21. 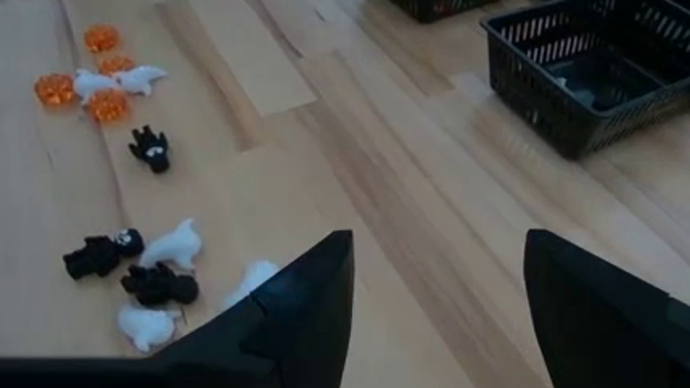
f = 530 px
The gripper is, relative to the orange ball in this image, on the right.
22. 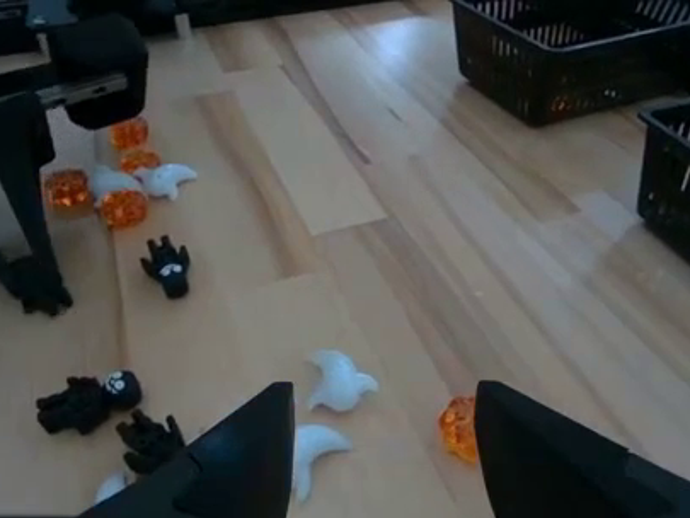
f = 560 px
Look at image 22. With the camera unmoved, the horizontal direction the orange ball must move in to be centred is left.
